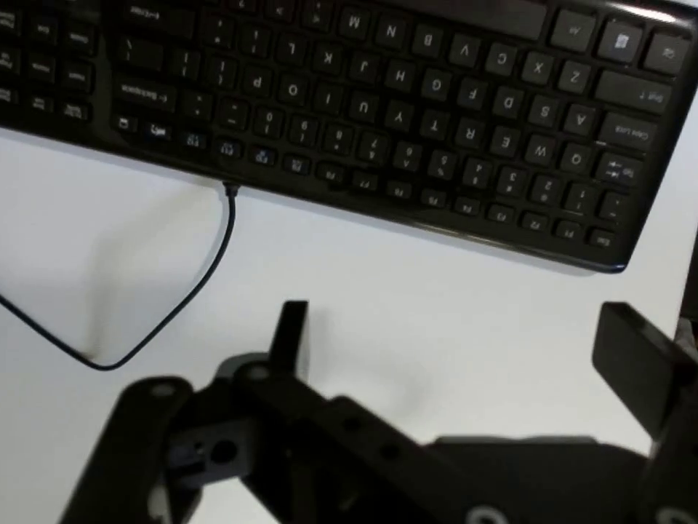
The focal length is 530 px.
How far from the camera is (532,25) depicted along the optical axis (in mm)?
261

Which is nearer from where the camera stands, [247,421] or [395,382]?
[247,421]

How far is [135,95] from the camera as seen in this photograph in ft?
0.928

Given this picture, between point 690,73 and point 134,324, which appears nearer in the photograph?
point 690,73

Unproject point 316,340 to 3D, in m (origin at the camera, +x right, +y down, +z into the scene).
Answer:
(-0.021, 0.051, 0.346)

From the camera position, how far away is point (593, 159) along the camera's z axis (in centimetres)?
27.9

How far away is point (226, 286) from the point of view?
0.337m

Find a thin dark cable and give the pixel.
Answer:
(105, 367)

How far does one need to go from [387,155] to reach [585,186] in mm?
105

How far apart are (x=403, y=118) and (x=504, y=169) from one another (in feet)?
0.194

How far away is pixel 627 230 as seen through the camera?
0.287 metres

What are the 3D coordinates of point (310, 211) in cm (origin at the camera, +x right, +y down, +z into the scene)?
(-2.3, -3.0, 31.7)

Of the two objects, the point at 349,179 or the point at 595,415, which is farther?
the point at 595,415

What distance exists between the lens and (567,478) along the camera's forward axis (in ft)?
0.287

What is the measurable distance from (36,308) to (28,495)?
0.540ft

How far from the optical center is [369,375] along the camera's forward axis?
1.156 feet

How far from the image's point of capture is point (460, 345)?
34.0 centimetres

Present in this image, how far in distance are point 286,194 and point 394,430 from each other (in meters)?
0.220
